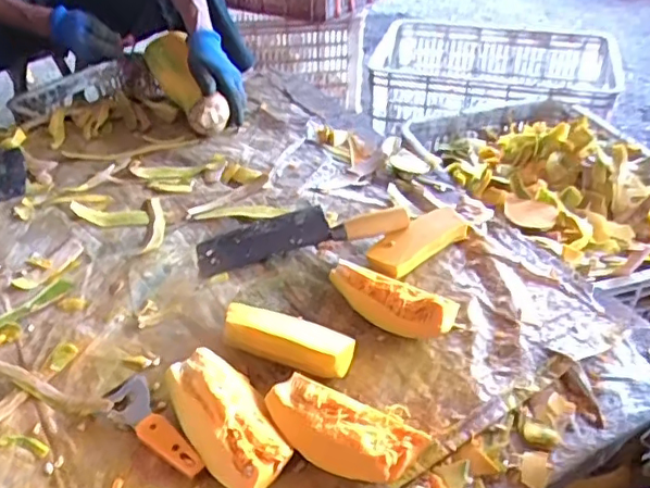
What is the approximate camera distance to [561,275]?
765 mm

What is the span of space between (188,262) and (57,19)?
644 mm

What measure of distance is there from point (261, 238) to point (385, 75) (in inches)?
23.92

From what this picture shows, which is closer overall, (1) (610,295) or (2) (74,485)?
(2) (74,485)

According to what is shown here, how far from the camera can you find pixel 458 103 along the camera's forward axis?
131.7 centimetres

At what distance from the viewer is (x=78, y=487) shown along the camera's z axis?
0.548 meters

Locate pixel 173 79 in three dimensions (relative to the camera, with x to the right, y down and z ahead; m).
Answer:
(-0.270, -0.292, 1.113)

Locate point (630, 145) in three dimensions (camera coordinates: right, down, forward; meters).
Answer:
(0.496, -0.161, 1.014)

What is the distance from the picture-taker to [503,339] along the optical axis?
2.185 ft

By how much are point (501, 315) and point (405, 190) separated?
284 millimetres

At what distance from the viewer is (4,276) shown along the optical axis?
780 mm

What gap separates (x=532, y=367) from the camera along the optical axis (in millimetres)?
635

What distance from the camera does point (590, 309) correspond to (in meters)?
0.712

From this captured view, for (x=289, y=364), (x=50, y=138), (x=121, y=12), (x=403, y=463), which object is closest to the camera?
(x=403, y=463)

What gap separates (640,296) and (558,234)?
134 millimetres

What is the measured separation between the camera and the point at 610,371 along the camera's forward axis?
639 mm

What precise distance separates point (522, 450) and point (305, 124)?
679 mm

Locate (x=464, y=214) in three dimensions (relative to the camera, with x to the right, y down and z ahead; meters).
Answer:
(0.194, -0.041, 0.869)

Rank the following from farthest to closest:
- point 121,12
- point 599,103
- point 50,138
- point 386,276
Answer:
point 121,12, point 599,103, point 50,138, point 386,276

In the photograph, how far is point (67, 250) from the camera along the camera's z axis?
0.822 metres

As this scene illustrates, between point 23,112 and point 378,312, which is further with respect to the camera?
point 23,112

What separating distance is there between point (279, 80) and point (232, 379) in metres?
0.768

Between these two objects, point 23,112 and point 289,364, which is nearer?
point 289,364
